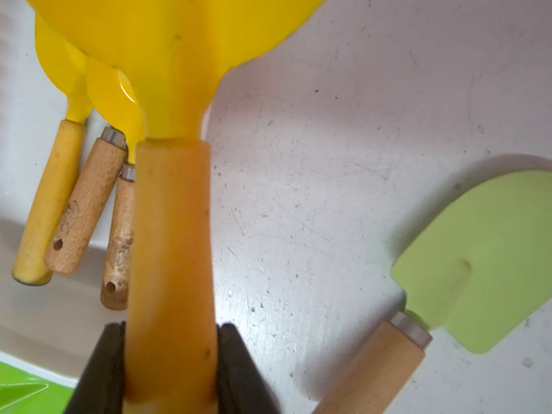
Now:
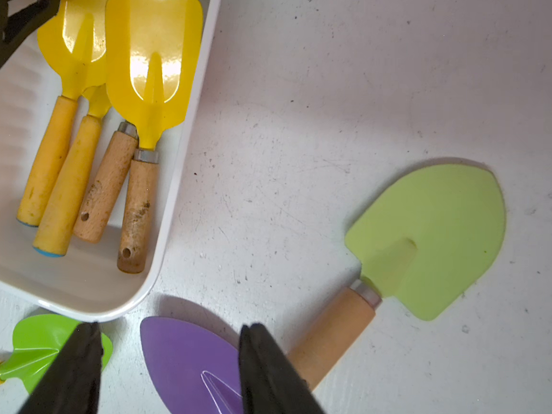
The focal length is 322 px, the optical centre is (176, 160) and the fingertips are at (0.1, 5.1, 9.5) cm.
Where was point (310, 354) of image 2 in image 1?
out of view
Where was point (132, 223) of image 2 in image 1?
[118, 253]
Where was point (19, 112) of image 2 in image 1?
out of view
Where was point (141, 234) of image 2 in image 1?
[128, 267]
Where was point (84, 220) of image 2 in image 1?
[57, 249]
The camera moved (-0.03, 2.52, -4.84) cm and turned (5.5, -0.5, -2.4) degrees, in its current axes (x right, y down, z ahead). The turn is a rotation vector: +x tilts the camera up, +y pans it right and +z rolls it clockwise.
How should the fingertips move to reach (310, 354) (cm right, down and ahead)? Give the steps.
Match in image 1: out of view, so can't triangulate
Depth ~ 21.5 cm
Right of the camera ~ 9.0 cm
Down from the camera ~ 12.2 cm
Offset = (right, down, depth) - fingertips = (9.0, 12.2, 21.5) - (0.1, 5.1, 9.5) = (8.9, 7.1, 12.0) cm
Would the fingertips close on that exact spot? no
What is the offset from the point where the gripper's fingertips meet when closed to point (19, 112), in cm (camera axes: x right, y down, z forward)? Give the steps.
Match in image 1: out of view, so can't triangulate
Depth ~ 27.0 cm
Right of the camera ~ -13.2 cm
Down from the camera ~ -3.7 cm
Offset = (right, down, depth) - fingertips = (-13.2, -3.7, 27.0) - (0.1, 5.1, 9.5) = (-13.3, -8.8, 17.5) cm
Would the fingertips close on that exact spot? no
